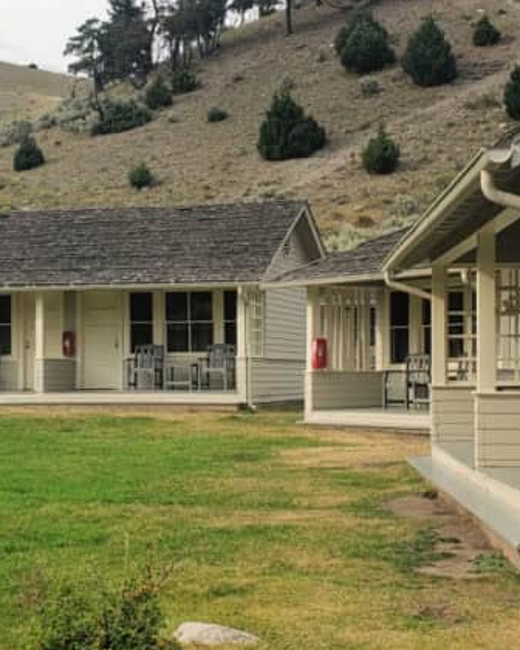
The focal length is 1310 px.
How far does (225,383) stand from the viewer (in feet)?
93.1

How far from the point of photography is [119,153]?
64.0 metres

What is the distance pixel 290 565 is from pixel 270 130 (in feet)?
168

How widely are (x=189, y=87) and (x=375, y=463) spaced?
57.3 m

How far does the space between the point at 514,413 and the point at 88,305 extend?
19.0 m

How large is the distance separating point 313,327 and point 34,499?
14.0 meters

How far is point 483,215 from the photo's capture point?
1175 cm

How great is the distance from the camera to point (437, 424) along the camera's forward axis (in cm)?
1517

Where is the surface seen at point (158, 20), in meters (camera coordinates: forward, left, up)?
(77.62, 6.03, 18.10)

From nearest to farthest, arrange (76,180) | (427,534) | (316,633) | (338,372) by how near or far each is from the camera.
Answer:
(316,633), (427,534), (338,372), (76,180)

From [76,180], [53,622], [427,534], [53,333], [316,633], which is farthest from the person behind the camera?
[76,180]

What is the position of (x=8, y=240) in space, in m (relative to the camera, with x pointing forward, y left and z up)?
(31.25, 6.00, 2.01)

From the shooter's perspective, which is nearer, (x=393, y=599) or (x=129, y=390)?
(x=393, y=599)

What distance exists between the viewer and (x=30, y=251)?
30.5m

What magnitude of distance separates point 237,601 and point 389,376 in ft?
61.0

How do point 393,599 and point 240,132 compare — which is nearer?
point 393,599

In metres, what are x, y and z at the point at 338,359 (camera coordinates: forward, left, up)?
(26.79, -1.60, -0.71)

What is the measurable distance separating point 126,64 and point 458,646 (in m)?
73.5

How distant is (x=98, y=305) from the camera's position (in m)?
30.2

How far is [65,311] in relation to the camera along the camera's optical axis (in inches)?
1194

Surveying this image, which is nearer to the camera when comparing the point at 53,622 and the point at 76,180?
the point at 53,622

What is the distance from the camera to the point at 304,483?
14514 mm

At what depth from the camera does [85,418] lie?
24.1m
